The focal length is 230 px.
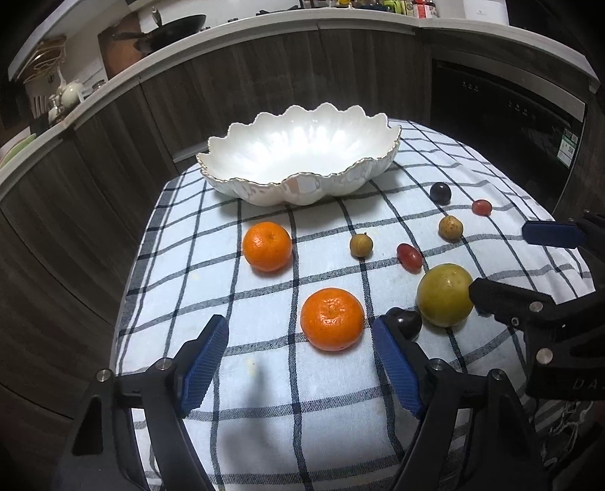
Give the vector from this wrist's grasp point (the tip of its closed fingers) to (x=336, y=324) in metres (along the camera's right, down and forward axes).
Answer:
(0.024, 0.008, 0.012)

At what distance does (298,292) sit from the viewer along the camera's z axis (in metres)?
0.200

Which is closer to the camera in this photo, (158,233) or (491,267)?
(491,267)

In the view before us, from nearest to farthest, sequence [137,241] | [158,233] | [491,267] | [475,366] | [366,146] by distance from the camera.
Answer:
[475,366] → [491,267] → [158,233] → [366,146] → [137,241]

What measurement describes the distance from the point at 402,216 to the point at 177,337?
264 mm

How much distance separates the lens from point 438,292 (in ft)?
0.445

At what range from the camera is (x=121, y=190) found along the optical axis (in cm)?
71.4

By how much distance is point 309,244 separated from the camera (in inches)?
9.27

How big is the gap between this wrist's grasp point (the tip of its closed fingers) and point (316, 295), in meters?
0.033

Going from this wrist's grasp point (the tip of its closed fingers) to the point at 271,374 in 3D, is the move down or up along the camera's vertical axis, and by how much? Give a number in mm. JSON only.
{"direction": "down", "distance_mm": 51}

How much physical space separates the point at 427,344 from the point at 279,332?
0.381 feet

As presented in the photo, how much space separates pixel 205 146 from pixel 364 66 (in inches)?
24.29

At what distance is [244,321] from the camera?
0.188m

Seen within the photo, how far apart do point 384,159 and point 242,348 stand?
0.759 ft

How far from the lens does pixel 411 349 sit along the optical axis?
0.077 meters

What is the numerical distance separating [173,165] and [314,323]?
83.3cm

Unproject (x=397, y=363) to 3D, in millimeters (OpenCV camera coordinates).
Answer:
(38, 41, 77)

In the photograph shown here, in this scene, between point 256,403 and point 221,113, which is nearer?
point 256,403

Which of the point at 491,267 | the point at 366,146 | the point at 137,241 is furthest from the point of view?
the point at 137,241

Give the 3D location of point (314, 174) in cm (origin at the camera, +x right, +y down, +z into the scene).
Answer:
(1.3, -7.3, 19.6)

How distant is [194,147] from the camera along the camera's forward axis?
69.1 centimetres

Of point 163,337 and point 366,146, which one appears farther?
point 366,146

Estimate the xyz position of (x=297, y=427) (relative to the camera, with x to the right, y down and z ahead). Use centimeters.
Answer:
(-0.1, 11.5, 12.6)

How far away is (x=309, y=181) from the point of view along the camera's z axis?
204mm

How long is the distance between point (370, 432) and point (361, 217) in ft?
0.686

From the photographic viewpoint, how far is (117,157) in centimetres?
61.3

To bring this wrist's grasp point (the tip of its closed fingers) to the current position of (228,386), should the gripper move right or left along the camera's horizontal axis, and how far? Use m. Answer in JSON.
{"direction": "left", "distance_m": 0.053}
